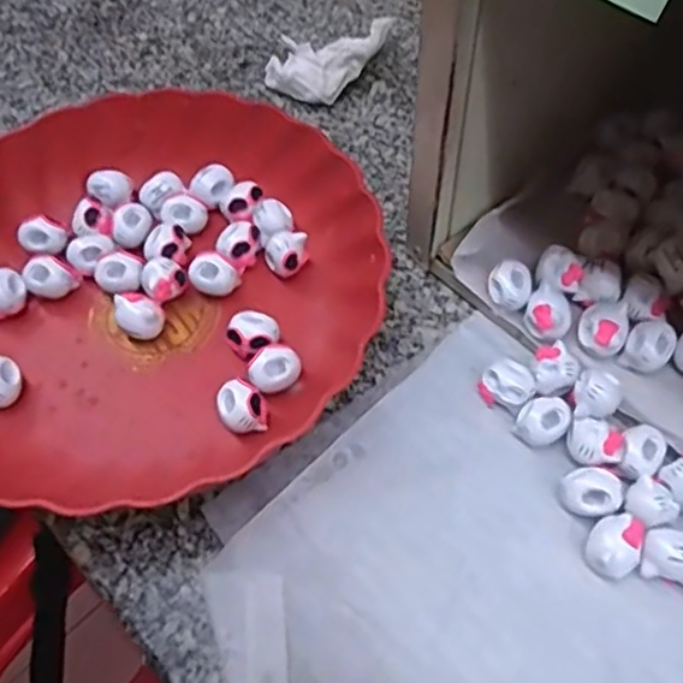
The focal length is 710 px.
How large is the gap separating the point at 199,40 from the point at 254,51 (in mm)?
45

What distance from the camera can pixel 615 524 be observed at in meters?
0.298

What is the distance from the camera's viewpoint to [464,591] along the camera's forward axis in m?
0.304

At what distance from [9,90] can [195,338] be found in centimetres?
26.8

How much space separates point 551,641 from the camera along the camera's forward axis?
0.292 meters

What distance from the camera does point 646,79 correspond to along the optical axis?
0.406 m

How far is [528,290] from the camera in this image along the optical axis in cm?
34.7

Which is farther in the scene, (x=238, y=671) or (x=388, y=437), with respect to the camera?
(x=388, y=437)

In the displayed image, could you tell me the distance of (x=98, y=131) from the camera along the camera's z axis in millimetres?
417

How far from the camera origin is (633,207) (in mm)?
375

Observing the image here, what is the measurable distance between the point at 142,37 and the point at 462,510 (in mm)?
416

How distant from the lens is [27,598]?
1.962 feet

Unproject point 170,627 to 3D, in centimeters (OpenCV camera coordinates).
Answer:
(-7.3, 12.1, 30.3)

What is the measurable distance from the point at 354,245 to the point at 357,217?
15mm

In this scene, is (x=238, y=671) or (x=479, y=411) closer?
(x=238, y=671)

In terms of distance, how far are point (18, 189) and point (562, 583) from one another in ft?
1.151

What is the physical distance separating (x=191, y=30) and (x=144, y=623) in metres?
0.418

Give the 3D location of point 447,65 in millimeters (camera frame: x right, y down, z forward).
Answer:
(42, -109, 279)

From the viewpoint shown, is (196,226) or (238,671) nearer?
(238,671)

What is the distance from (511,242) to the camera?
381 millimetres

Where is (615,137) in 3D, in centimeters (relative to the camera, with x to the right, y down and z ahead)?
(15.4, -11.5, 40.0)

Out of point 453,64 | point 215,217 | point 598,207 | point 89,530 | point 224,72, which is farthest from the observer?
point 224,72

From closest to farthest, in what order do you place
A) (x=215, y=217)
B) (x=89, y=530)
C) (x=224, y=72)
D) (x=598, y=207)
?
(x=89, y=530)
(x=598, y=207)
(x=215, y=217)
(x=224, y=72)
